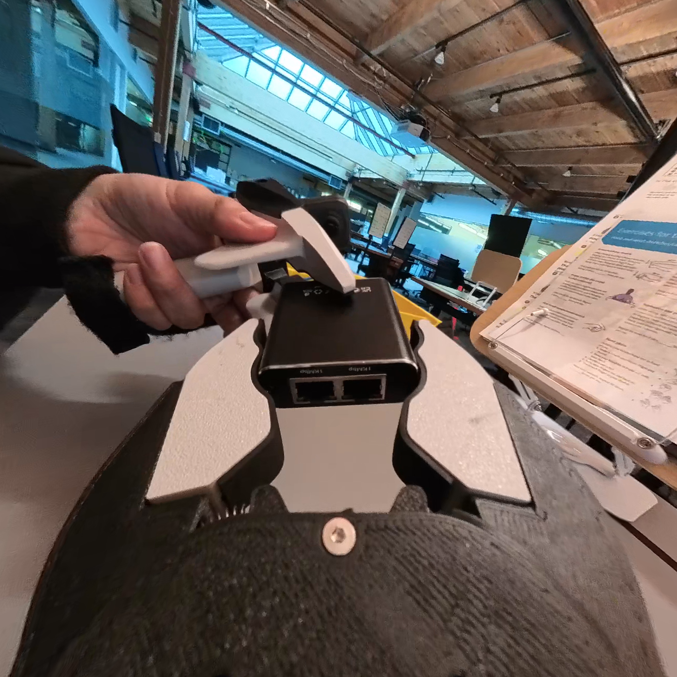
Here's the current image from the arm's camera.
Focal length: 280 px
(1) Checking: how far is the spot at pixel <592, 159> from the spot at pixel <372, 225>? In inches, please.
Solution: 181 in.
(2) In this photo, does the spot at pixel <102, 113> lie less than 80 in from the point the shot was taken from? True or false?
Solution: False.
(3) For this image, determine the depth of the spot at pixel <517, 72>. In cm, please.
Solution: 340 cm.
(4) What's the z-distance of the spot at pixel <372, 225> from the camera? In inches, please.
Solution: 116 in.
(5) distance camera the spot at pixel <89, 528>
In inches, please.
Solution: 2 in.
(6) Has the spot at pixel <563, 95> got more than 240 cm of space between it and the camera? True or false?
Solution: True.
